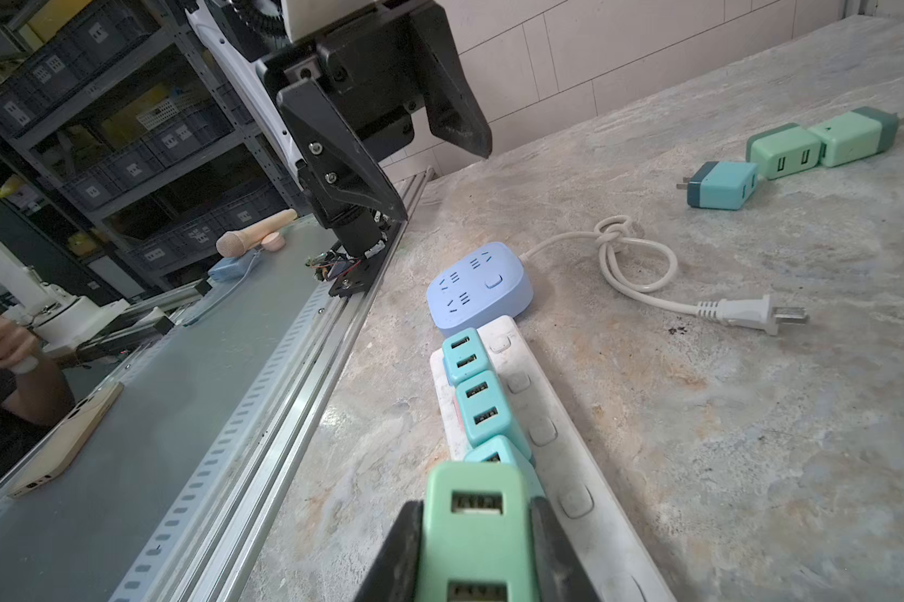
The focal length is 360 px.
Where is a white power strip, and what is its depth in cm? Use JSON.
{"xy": [620, 567], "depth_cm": 16.4}
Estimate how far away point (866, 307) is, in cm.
23.0
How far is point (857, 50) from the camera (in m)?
0.470
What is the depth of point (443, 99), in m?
0.220
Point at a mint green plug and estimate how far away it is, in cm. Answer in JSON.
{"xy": [858, 135], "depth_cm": 31.8}
